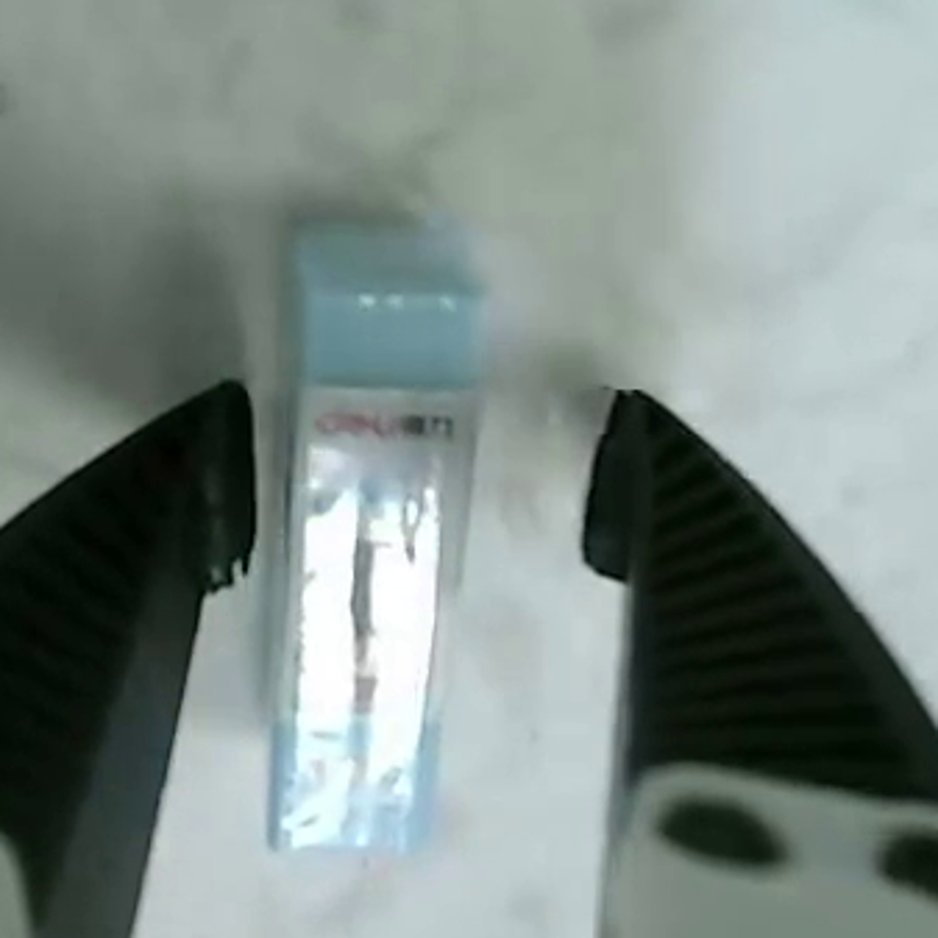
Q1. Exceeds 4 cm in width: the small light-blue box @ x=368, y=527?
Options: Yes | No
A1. No

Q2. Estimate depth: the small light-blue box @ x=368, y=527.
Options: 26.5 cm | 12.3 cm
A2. 12.3 cm

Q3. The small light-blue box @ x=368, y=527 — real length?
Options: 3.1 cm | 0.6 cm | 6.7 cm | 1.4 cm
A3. 6.7 cm

